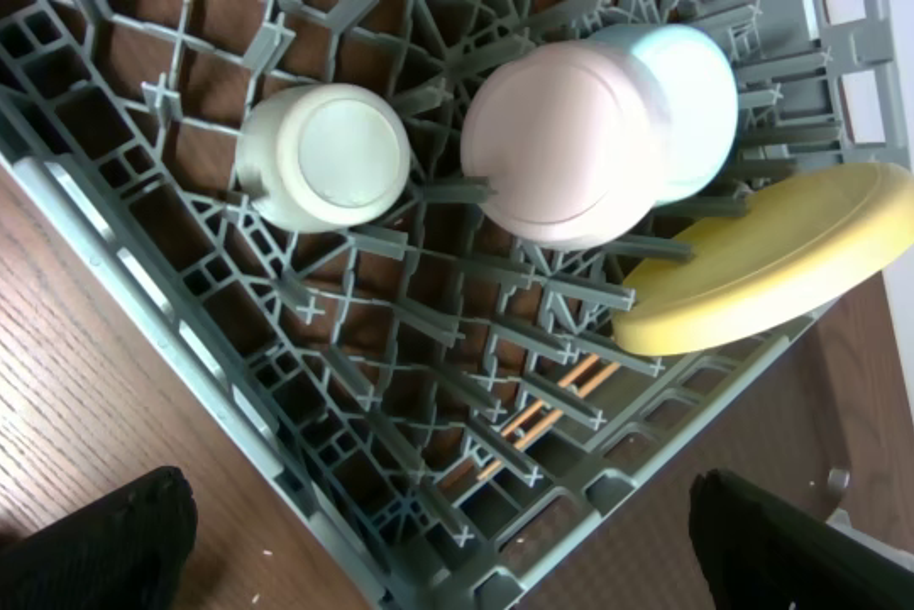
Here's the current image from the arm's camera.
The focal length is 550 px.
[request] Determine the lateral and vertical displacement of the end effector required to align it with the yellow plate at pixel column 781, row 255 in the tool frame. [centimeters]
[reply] right: 17.6 cm, down: 2.6 cm
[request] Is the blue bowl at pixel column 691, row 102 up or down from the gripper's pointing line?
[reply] up
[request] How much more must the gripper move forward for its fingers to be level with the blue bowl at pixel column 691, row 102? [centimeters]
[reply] approx. 27.1 cm
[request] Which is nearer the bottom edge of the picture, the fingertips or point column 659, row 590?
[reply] point column 659, row 590
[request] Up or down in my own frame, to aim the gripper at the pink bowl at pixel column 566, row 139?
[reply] up
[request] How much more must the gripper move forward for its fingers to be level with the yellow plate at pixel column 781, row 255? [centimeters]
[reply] approx. 19.1 cm
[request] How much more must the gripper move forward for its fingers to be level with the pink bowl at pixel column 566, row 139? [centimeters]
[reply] approx. 22.0 cm
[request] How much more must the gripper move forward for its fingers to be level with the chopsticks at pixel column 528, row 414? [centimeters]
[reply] approx. 26.6 cm
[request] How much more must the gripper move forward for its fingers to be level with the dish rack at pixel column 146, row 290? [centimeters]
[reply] approx. 13.7 cm
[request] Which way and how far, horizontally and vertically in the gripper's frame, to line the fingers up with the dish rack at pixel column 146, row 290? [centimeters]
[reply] left: 12.1 cm, down: 2.2 cm
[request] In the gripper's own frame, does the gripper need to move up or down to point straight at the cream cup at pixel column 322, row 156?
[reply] up
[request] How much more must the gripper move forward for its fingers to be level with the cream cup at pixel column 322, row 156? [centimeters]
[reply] approx. 16.1 cm
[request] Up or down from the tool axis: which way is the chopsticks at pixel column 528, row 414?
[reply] down
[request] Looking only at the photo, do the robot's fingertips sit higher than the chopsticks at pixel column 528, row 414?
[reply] no
